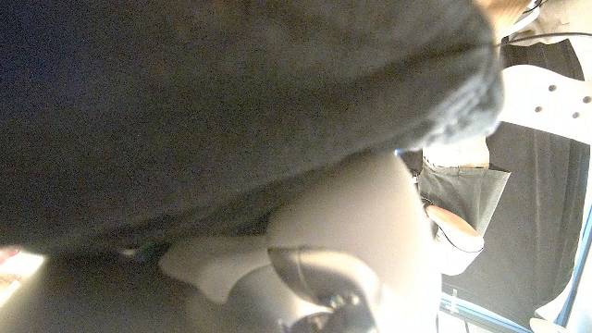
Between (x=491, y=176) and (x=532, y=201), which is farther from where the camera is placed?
(x=532, y=201)

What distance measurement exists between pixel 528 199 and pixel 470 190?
454 millimetres

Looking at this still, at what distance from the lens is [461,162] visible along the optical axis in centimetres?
113.1

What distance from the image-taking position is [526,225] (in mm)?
1284

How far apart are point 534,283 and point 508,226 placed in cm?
35.8

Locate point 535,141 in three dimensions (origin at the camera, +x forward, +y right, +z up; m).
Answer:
(1.208, 1.428, 0.164)

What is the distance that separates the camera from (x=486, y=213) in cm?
114.3

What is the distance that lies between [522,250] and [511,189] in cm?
37.7

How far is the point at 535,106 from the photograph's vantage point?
258mm

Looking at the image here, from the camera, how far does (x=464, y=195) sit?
3.914 ft

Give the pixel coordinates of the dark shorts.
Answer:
(231, 110)

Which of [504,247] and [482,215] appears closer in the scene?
[482,215]

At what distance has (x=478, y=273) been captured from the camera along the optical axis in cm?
148.1

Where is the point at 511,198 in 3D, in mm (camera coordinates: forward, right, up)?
(1300, 1391, -159)

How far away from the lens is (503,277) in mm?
1398

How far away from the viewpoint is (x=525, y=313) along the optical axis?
1.35m

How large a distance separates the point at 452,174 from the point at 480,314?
1.09m
